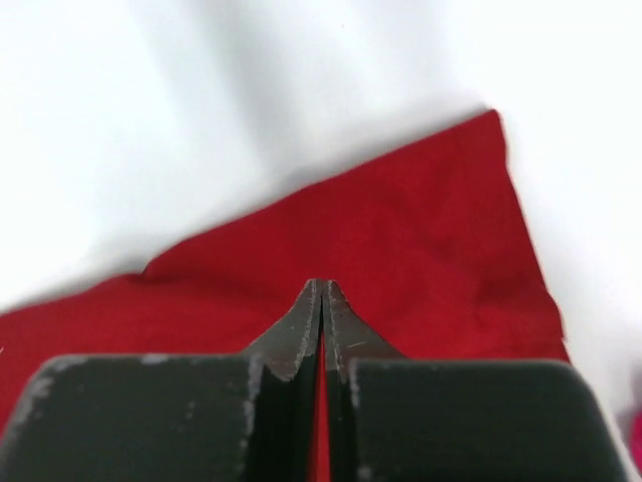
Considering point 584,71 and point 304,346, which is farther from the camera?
point 584,71

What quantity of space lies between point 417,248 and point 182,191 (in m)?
0.145

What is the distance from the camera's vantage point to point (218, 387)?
0.110 feet

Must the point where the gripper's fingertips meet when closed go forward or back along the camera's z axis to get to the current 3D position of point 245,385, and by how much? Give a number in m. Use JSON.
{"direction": "back", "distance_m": 0.115}

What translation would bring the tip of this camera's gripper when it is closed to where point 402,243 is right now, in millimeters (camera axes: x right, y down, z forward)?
(48, -14, 79)

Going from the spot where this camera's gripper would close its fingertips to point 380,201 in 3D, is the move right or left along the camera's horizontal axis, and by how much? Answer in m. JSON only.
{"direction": "right", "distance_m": 0.035}

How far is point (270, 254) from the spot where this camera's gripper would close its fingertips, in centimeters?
9.6

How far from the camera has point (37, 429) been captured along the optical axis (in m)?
0.032

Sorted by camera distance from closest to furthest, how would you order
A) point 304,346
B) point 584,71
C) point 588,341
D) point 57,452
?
1. point 57,452
2. point 304,346
3. point 584,71
4. point 588,341

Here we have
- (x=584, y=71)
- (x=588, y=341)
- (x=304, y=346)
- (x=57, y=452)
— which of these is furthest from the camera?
(x=588, y=341)

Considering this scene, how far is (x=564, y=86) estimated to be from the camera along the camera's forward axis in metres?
0.204

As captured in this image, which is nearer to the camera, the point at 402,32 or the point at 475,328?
the point at 402,32

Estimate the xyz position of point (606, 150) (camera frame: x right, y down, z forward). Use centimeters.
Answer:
(15.4, -4.7, 20.9)

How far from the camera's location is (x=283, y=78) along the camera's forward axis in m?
0.215

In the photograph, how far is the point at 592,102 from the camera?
0.205 m

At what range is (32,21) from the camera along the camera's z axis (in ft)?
0.744

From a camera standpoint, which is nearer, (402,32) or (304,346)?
(304,346)

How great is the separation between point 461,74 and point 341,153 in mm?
75

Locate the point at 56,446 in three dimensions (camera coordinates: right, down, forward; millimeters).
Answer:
(-21, 16, 31)

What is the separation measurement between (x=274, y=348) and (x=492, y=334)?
0.195 meters

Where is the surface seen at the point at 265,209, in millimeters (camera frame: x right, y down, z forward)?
(-33, -17, 233)

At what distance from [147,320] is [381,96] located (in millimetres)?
203

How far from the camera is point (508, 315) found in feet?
0.760

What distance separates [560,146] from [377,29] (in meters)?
0.116

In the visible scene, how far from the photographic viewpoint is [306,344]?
0.086 m

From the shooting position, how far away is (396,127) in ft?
0.706

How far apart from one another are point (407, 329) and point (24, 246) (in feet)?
0.839
